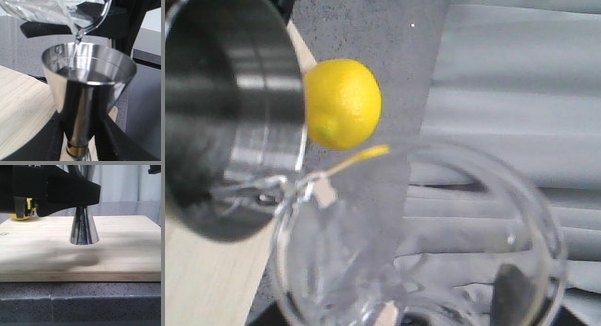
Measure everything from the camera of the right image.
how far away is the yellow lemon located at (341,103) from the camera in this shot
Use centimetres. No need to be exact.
About 33 cm

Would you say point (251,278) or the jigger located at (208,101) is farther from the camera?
Point (251,278)

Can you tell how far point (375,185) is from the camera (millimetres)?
About 110 mm

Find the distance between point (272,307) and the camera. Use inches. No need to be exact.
About 4 in

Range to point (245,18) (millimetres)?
About 87 mm

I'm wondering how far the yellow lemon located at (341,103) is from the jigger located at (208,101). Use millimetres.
About 238 mm

